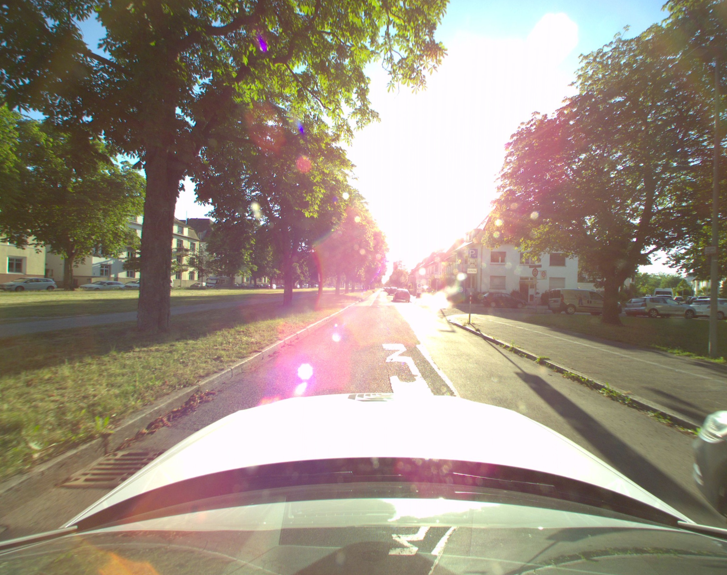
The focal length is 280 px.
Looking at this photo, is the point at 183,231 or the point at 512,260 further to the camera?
the point at 183,231

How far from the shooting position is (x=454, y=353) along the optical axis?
690cm

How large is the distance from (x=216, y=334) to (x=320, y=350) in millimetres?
2911

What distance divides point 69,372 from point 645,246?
731 inches

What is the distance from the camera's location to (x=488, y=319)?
1511cm

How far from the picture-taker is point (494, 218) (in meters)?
14.7

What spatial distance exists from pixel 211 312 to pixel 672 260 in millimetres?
26668

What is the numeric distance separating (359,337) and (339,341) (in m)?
0.80

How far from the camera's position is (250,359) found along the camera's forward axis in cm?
581

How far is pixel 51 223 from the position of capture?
81.3 ft

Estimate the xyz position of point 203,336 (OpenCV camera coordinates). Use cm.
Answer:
(-407, 122, 723)

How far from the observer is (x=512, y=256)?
104 ft

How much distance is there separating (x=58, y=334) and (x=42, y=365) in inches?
112

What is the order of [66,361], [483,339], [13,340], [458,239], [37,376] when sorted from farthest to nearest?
1. [458,239]
2. [483,339]
3. [13,340]
4. [66,361]
5. [37,376]

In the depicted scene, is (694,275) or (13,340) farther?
(694,275)

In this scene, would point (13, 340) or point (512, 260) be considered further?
point (512, 260)

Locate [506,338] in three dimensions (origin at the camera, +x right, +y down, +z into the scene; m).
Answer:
(4.57, 1.61, 8.95)

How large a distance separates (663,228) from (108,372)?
44.8 ft

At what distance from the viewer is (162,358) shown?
521 centimetres

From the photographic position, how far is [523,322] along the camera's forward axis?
1322 centimetres

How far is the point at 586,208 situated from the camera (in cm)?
1100

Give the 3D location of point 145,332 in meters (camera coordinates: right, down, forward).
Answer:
(-5.30, 1.07, 6.93)

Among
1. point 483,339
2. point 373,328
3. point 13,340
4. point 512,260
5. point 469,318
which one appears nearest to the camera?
point 13,340
